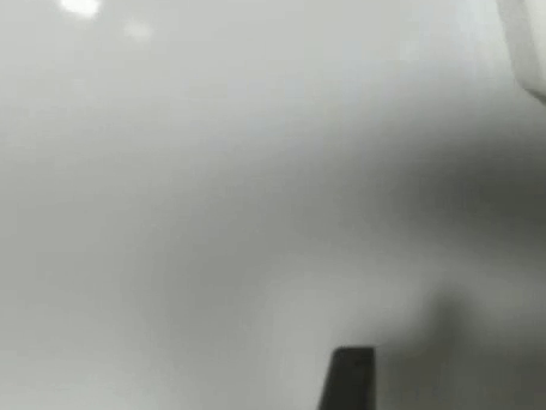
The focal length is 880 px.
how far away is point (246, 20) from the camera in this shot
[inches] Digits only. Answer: 8.7
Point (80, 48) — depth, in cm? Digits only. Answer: 21.9
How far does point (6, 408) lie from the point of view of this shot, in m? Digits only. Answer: 0.241
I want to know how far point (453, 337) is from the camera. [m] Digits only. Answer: 0.253
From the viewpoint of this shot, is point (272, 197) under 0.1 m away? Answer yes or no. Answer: No
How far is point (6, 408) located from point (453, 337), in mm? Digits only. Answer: 121
